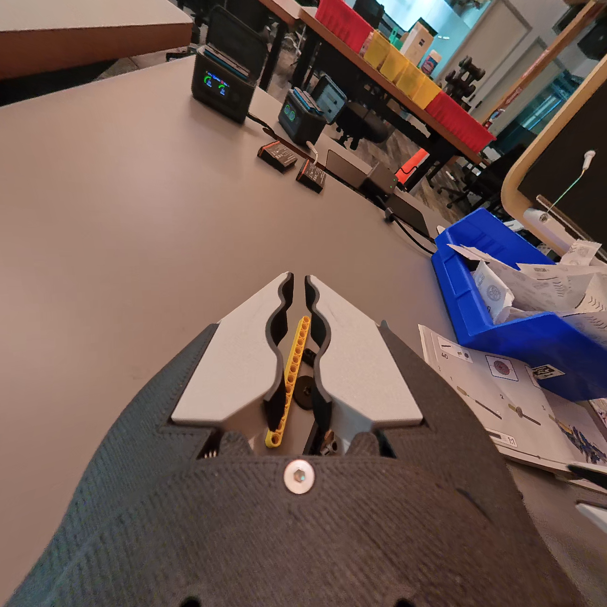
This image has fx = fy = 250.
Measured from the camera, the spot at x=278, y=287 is 11.9 cm away.
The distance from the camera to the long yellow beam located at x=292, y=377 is 18.2 cm.
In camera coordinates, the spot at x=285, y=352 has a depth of 19.9 cm.
